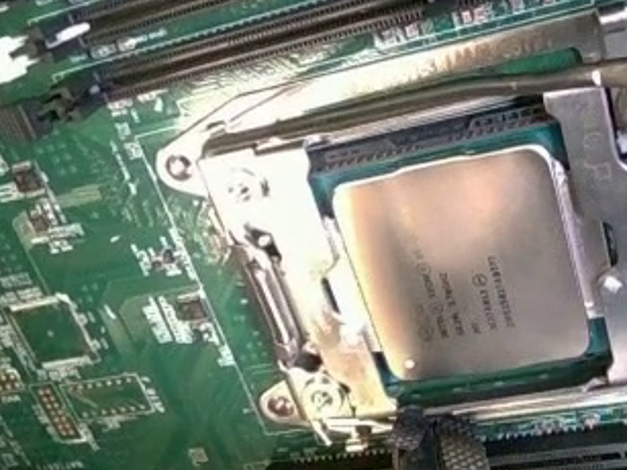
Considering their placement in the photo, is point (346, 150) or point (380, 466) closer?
point (346, 150)

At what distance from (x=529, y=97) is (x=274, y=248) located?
0.053 meters

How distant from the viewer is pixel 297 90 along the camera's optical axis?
0.137 meters

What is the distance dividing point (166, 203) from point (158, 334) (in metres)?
0.032

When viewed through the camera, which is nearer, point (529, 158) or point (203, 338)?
point (529, 158)

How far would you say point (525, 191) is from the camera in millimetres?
130

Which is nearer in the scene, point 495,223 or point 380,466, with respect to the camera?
point 495,223

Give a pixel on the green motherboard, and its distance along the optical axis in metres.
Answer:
(127,327), 0.173 metres

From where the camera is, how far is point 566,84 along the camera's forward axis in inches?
4.79

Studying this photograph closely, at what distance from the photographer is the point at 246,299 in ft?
0.533

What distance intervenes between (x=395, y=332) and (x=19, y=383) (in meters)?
0.093

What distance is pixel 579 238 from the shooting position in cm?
13.1

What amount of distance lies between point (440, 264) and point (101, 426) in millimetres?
95

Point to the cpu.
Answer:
[462, 276]

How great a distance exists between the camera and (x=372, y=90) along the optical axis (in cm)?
13.4

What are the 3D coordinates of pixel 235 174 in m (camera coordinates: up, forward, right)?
(0.011, 0.142, -0.013)

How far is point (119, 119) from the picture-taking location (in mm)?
150

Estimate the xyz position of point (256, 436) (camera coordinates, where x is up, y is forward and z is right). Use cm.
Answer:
(-4.4, 18.0, -1.2)

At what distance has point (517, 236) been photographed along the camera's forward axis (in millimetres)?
133
